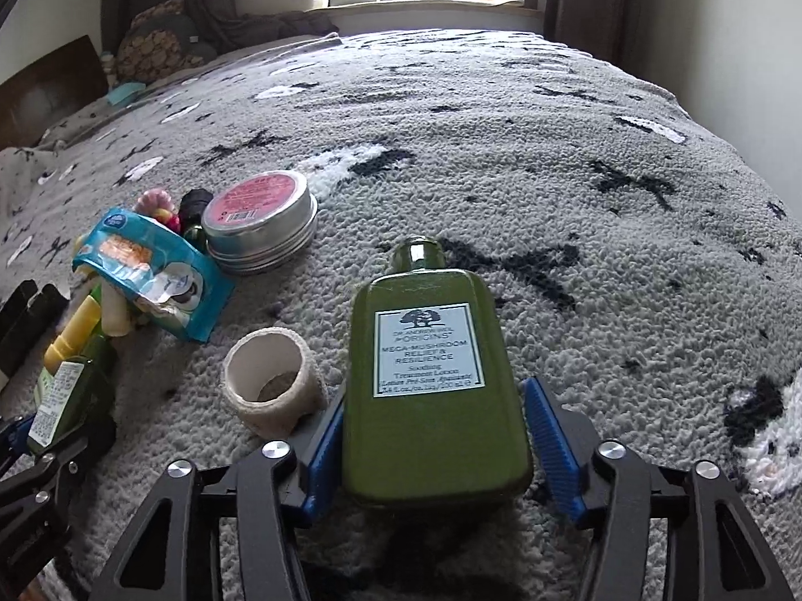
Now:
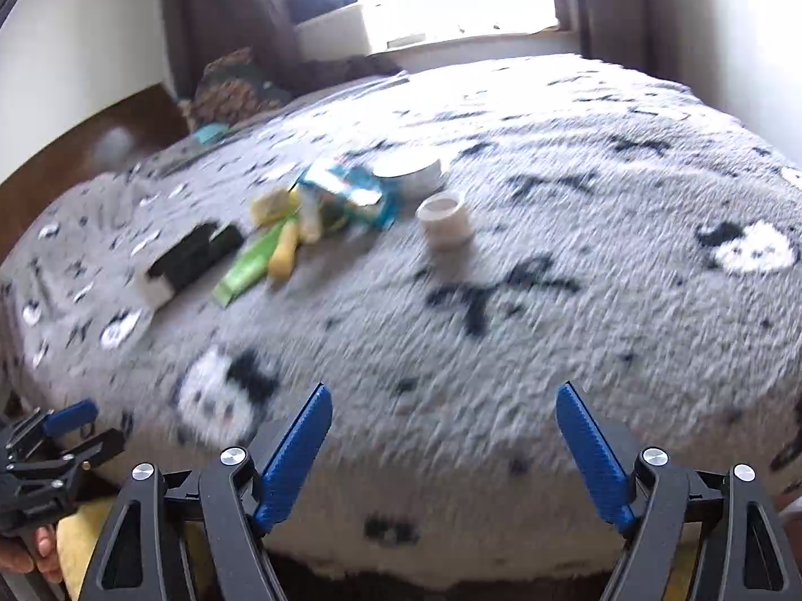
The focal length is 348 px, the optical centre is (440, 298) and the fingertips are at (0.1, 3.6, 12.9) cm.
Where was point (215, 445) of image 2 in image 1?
out of view
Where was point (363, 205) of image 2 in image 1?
[164, 301]
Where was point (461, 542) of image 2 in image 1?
out of view
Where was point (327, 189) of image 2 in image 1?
[110, 273]
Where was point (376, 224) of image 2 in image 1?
[188, 334]
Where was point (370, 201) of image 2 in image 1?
[175, 292]
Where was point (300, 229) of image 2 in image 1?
[100, 316]
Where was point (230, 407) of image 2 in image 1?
out of view
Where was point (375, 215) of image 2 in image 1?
[183, 319]
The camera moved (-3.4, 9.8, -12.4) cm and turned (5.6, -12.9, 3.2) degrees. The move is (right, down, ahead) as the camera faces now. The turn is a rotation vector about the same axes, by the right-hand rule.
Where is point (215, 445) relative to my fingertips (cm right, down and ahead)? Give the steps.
Match in image 1: out of view, so can't triangulate
Depth ≈ 16.4 cm
Right of the camera ≈ -13.6 cm
Down from the camera ≈ 8.9 cm
Offset = (right, down, depth) − fingertips = (-13.6, 8.9, 16.4) − (0.1, 3.6, 12.9) = (-13.7, 5.3, 3.5) cm
Between the fingers? no
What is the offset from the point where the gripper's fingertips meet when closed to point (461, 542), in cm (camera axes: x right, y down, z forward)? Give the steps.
Match in image 1: out of view, so can't triangulate
Depth ≈ 13.5 cm
Right of the camera ≈ 1.0 cm
Down from the camera ≈ 11.6 cm
Offset = (right, down, depth) − fingertips = (1.0, 11.6, 13.5) − (0.1, 3.6, 12.9) = (0.9, 8.0, 0.6) cm
Between the fingers? no
